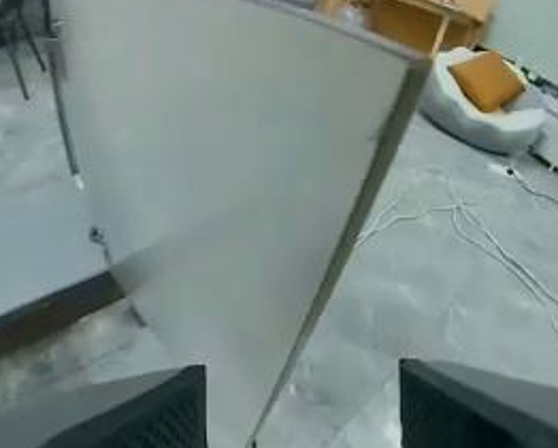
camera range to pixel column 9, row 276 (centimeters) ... 48.4
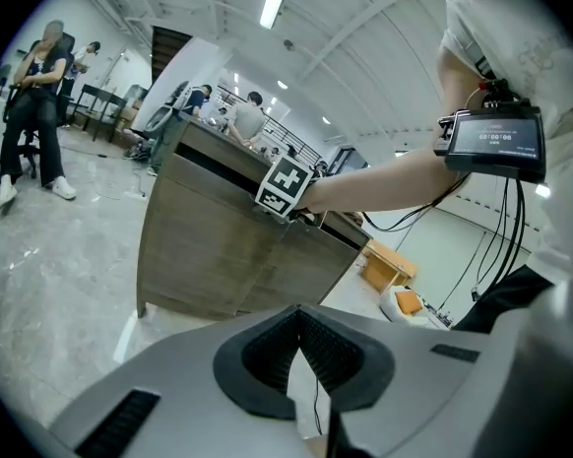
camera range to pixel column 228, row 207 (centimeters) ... 39.1
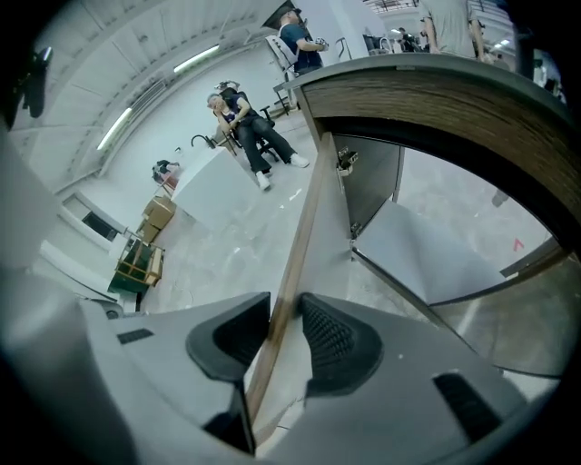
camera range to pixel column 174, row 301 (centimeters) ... 112.7
